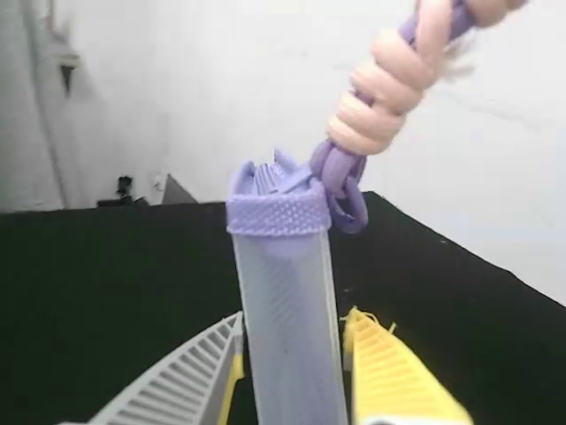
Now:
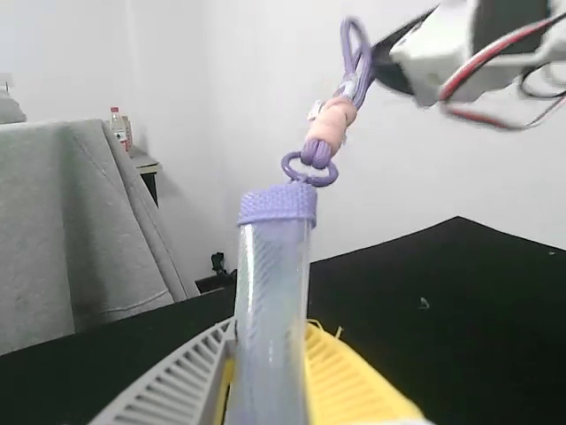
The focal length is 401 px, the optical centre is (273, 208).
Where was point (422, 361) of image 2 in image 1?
hidden
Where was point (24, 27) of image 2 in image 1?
out of view
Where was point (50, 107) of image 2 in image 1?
out of view
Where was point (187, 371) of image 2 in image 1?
on the gripper
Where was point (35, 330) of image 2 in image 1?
out of view
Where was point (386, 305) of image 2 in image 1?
hidden
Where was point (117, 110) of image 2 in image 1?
out of view
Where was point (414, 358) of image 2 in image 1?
hidden
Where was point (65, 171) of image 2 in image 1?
out of view
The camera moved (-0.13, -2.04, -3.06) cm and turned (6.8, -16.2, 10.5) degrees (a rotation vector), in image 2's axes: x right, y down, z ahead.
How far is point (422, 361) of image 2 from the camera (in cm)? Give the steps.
Match in image 1: hidden, so can't triangulate
Estimated depth ~ 38.6 cm
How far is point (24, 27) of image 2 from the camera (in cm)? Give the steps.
Match in image 1: out of view, so can't triangulate
Estimated depth ~ 163.6 cm
